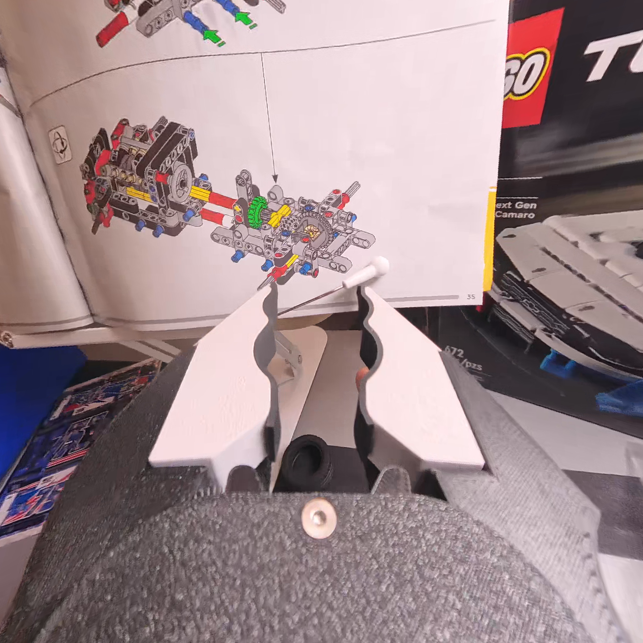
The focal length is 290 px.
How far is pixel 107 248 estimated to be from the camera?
159mm

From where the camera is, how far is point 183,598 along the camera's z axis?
0.042 metres

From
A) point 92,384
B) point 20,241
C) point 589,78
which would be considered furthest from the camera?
point 92,384

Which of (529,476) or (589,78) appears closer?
(529,476)

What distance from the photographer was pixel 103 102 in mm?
137

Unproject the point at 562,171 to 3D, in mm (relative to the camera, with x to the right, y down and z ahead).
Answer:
(119, -74, 142)

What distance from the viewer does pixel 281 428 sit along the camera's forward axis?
29.1 centimetres

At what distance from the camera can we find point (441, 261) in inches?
5.87

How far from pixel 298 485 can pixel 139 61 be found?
0.894 ft

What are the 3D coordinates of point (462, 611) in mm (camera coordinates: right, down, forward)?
(19, 40, 41)

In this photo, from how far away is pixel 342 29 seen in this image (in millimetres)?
121

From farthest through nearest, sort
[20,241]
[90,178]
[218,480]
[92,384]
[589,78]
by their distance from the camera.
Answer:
[92,384]
[20,241]
[90,178]
[589,78]
[218,480]

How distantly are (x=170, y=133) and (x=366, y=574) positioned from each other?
174 millimetres

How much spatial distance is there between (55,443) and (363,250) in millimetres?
442

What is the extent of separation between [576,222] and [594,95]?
0.184 ft

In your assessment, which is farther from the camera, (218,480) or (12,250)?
(12,250)

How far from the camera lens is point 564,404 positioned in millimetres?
233

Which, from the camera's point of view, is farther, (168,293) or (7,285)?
(7,285)

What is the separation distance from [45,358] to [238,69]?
0.473m

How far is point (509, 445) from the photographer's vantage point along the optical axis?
6.6cm

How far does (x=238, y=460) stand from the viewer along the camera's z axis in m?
0.067

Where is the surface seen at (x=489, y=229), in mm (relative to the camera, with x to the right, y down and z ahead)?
(84, -46, 144)
